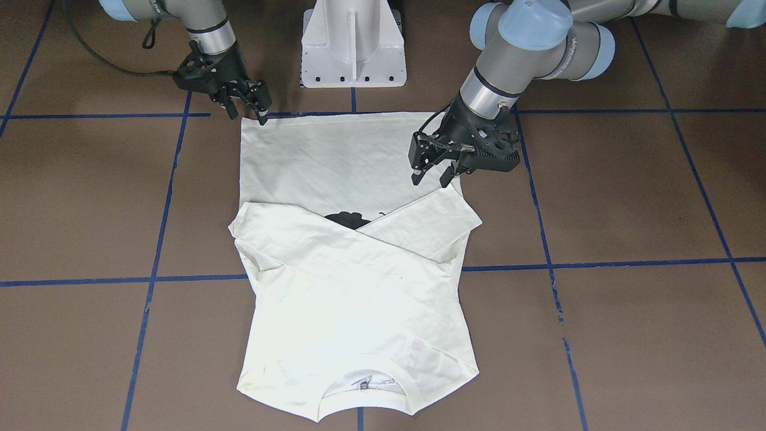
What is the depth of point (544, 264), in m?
0.858
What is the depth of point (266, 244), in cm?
84.6
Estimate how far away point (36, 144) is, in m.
0.923
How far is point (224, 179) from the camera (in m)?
0.913
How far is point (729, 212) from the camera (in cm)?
93.3
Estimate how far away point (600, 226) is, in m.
0.902
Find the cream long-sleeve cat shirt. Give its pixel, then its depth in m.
(352, 285), 0.816 m
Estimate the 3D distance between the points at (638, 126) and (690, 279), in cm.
39.1
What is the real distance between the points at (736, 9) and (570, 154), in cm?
38.3
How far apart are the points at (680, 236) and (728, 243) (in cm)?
10.2
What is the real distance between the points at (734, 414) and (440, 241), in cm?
61.8
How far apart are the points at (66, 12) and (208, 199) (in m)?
0.715
